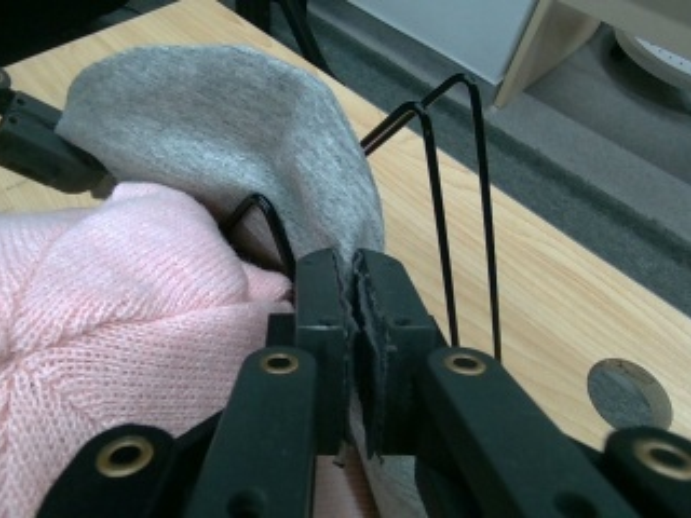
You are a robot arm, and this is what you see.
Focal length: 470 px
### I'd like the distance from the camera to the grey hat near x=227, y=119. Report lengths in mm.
Roughly 122 millimetres from the viewpoint.

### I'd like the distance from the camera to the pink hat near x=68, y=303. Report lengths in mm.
Roughly 77 millimetres from the viewpoint.

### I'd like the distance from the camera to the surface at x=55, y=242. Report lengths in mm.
Roughly 90 millimetres from the viewpoint.

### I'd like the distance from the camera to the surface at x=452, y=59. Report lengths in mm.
Roughly 1397 millimetres from the viewpoint.

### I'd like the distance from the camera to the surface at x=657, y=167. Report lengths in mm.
Roughly 1324 millimetres from the viewpoint.

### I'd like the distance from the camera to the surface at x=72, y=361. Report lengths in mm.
Roughly 75 millimetres from the viewpoint.

